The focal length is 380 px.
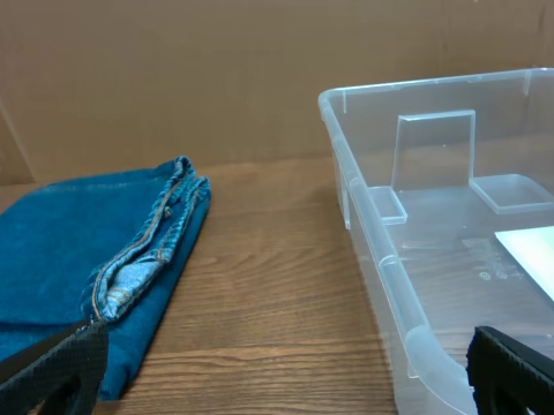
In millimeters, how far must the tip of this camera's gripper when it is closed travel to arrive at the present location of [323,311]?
235

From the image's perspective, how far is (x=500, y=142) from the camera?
0.46m

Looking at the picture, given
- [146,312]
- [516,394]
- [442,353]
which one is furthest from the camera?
[146,312]

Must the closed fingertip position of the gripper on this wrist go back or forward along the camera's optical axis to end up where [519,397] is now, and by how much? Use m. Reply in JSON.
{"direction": "back", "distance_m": 0.021}

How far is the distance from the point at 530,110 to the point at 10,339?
1.861 feet

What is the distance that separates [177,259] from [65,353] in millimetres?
301

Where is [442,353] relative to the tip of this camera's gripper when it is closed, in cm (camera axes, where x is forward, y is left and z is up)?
(2.6, -5.3, -1.4)

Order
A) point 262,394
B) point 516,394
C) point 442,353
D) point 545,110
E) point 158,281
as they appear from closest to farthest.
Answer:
point 516,394
point 442,353
point 262,394
point 158,281
point 545,110

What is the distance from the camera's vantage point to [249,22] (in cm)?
53.1

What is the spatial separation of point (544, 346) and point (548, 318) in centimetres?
3.0

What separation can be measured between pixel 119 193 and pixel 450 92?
1.375 feet

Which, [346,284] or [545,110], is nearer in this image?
[346,284]

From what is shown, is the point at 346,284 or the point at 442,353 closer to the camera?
the point at 442,353

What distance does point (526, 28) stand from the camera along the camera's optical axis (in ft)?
1.73

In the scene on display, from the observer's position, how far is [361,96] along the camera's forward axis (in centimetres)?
42.9

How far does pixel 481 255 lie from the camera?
354mm

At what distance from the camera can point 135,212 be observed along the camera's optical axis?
0.42 meters

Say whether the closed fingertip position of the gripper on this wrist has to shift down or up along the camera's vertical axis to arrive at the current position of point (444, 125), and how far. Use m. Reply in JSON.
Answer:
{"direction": "up", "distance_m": 0.133}

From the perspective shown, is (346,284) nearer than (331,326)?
No

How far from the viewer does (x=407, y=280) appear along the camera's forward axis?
0.492ft

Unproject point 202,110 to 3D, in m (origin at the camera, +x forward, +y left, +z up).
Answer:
(0.594, 0.117, 0.154)

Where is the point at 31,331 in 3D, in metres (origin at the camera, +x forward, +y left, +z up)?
(0.299, 0.194, -0.098)

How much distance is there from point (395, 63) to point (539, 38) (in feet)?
0.69

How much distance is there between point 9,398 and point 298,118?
22.33 inches

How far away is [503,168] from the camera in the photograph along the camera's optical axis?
1.550 ft

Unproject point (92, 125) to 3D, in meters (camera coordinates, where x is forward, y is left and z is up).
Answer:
(0.609, 0.297, 0.133)

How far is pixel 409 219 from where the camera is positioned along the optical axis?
42.0 cm
